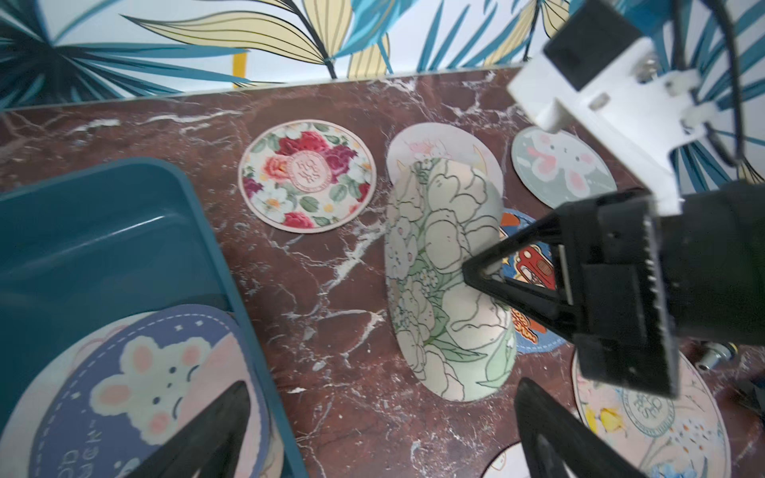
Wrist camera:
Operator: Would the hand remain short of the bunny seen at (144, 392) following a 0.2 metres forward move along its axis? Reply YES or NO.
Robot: NO.
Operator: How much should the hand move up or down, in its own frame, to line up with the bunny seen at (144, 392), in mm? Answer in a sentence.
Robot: For the arm to point straight at the bunny seen at (144, 392), its up/down shift in the gripper's frame is 122 millimetres down.
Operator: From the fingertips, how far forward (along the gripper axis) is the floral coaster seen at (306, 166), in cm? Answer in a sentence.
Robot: The approach depth from the fingertips to the floral coaster seen at (306, 166) is about 30.6 centimetres.
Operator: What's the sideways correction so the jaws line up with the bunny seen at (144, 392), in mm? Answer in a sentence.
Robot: I need to move sideways to line up with the bunny seen at (144, 392), and the move is 199 millimetres to the left.
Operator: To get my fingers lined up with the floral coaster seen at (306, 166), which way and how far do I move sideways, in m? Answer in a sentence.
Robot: Compared with the fingertips, the floral coaster seen at (306, 166) sits off to the side by 0.102 metres to the left.
